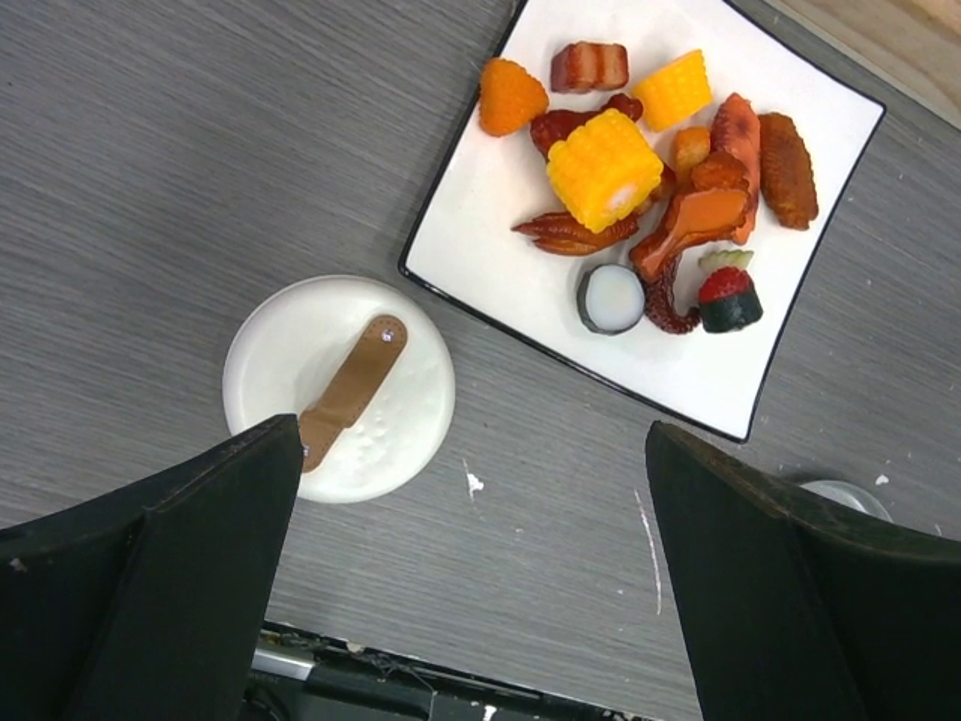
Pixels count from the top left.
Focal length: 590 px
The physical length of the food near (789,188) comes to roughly 64 mm.
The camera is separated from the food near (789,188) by 317 mm.
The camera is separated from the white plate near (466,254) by 284 mm.
